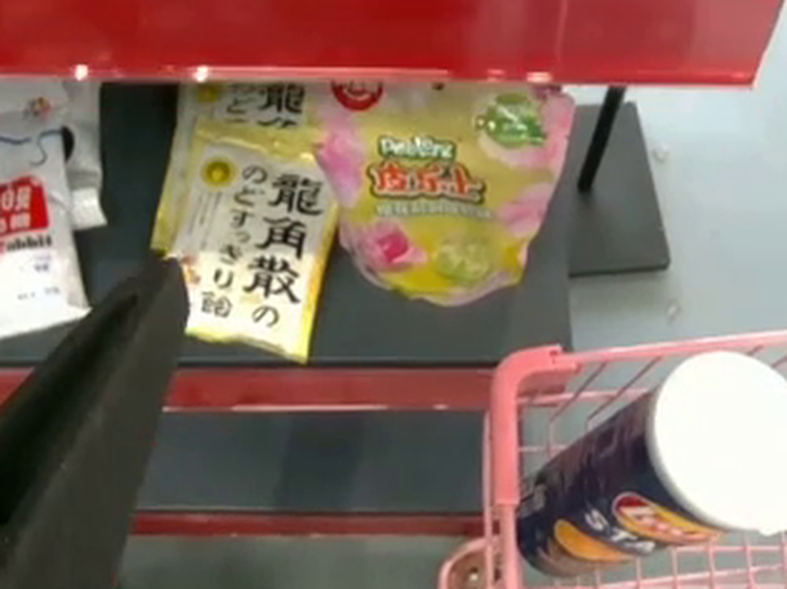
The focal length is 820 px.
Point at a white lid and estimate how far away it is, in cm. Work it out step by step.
Location: (733, 445)
Endpoints: (724, 528), (744, 357)
Apparent span = sqrt((744 - 724)**2 + (528 - 357)**2) = 172 px
Physical span ~ 6.4 cm
Depth = focal length * physical span / apparent span = 820 * 6.4 / 172 = 30.5 cm
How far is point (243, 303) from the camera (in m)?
0.627
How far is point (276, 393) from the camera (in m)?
0.648
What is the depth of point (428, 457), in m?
0.989
